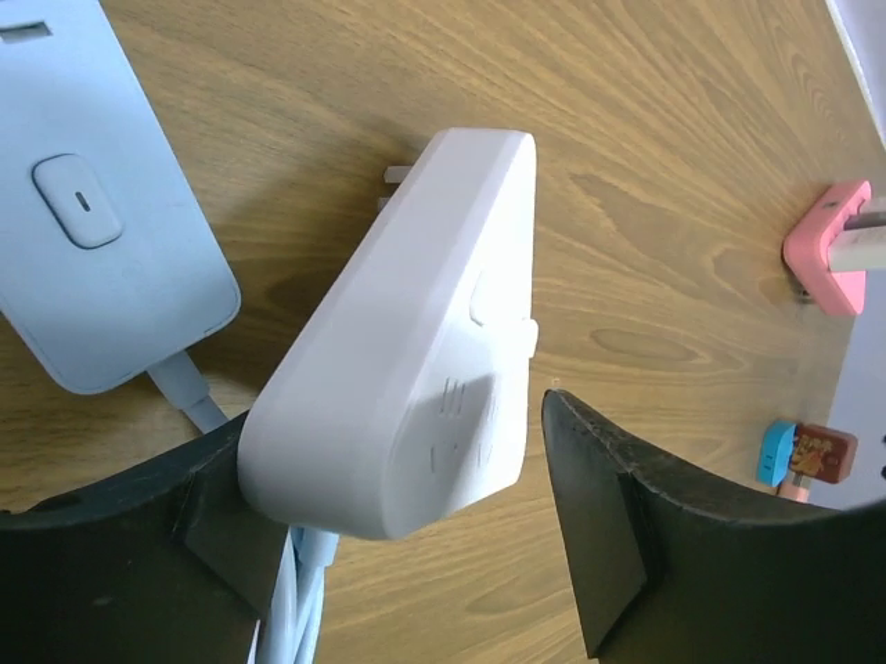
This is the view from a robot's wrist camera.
1. In this wrist-cam shot, is the socket strip at [97, 223] on the left or the right side of the fingers?
Left.
2. Distance the end effector must still advance to draw level with the socket strip at [97, 223]?
Close to 0.006m.
3. Would you say the white plug at [417, 347] is less than 0.07m from the gripper's fingertips?
yes
